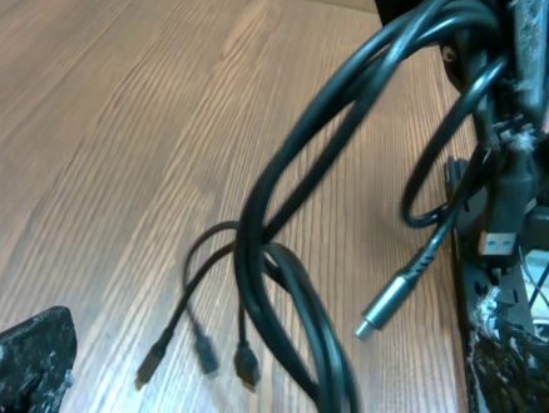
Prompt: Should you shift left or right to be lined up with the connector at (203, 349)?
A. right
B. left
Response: B

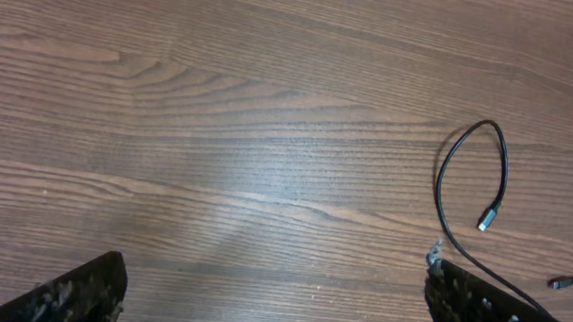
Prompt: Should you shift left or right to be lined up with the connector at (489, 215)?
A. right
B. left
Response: A

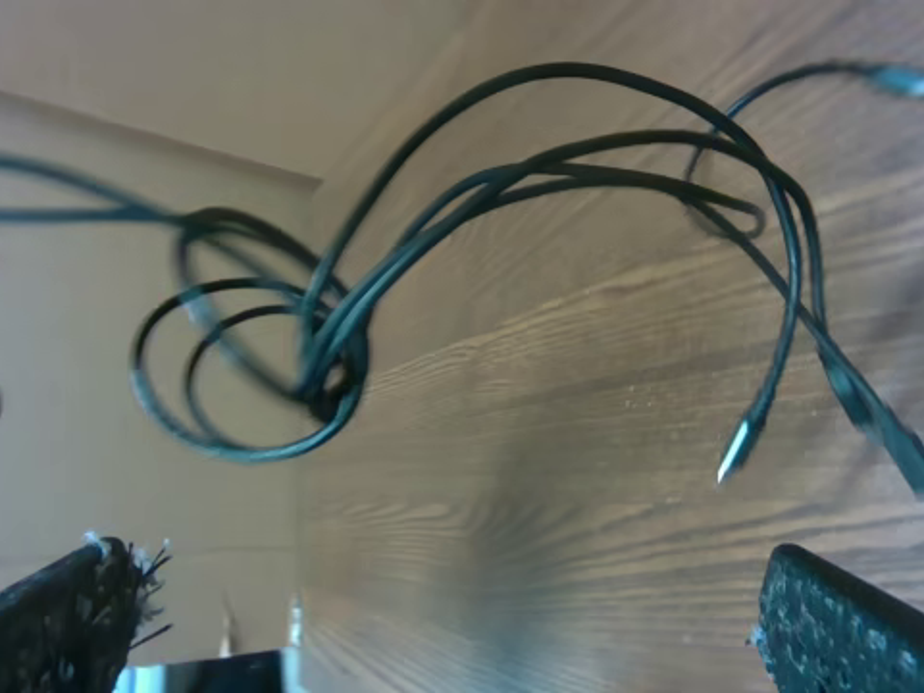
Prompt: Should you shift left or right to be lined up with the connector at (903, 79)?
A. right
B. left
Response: A

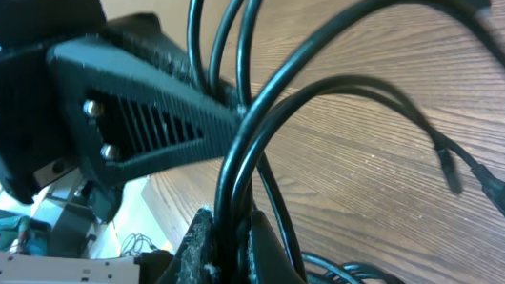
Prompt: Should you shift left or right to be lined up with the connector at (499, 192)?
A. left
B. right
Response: B

